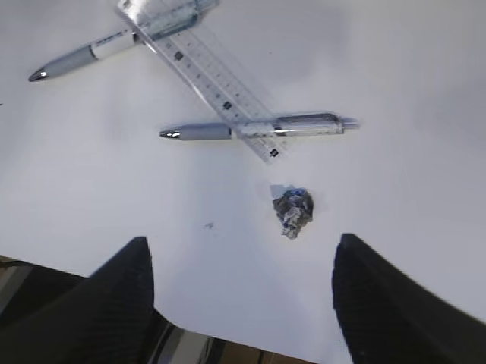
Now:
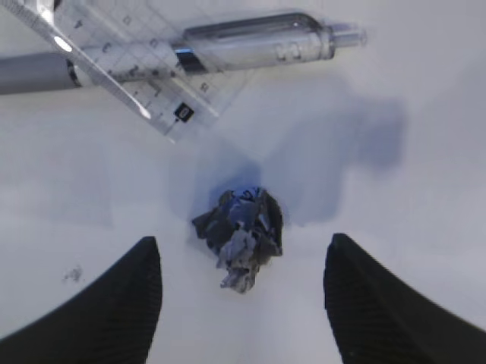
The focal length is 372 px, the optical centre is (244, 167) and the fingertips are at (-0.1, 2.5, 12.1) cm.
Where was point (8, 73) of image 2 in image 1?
[204, 131]
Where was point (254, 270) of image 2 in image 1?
[298, 228]
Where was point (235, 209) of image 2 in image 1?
[292, 198]
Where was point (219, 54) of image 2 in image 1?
[292, 129]
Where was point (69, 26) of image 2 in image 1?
[232, 115]
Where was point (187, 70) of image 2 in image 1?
[277, 135]
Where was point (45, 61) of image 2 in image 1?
[219, 127]
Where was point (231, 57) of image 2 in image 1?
[297, 130]
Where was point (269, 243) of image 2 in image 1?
[306, 215]
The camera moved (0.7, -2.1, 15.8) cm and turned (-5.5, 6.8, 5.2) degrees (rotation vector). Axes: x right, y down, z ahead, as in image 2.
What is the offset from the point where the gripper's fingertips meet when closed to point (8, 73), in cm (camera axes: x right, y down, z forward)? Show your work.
Same point in image 1: (204, 131)
Lens distortion: small
Corrected for the turn = (204, 131) rotated by (5.5, -6.8, -5.2) degrees = (153, 99)
Shift in x = 153 - 8 = 145 px
Pixels from centre = 153 - 244 = -91 px
Depth = (focal length * move right - pixels from centre * move ahead) / shift = (372 * 0.7 - (-91) * 15.8) / 145 = (260.4 - (-1437.8)) / 145 = 1698.2 / 145 = 11.7 cm
Right of the camera = (x - centre x) * depth / focal length = (8 - 244) * 11.7 / 372 = -7.4 cm
Down from the camera = (y - centre y) * depth / focal length = (73 - 167) * 11.7 / 372 = -3.0 cm
From the fingertips = (right, down, depth) - fingertips = (-7.4, -3.0, 11.7) - (-0.1, 2.5, 12.1) = (-7.3, -5.5, -0.4) cm
Is that point where the fingertips would close? no
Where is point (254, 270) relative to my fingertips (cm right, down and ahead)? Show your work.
Same point in image 1: (298, 228)
Lens distortion: small
Corrected for the turn = (298, 228) rotated by (5.5, -6.8, -5.2) degrees = (257, 188)
Shift in y = 188 - 270 = -82 px
Pixels from centre = 188 - 167 = 21 px
Depth = (focal length * move down - pixels from centre * move ahead) / shift = (372 * (-2.1) - 21 * 15.8) / (-82) = (-781.2 - 331.8) / (-82) = -1113 / (-82) = 13.6 cm
Right of the camera = (x - centre x) * depth / focal length = (254 - 244) * 13.6 / 372 = 0.4 cm
Down from the camera = (y - centre y) * depth / focal length = (270 - 167) * 13.6 / 372 = 3.8 cm
From the fingertips = (right, down, depth) - fingertips = (0.4, 3.8, 13.6) - (-0.1, 2.5, 12.1) = (0.5, 1.3, 1.5) cm
Is that point where the fingertips would close? maybe
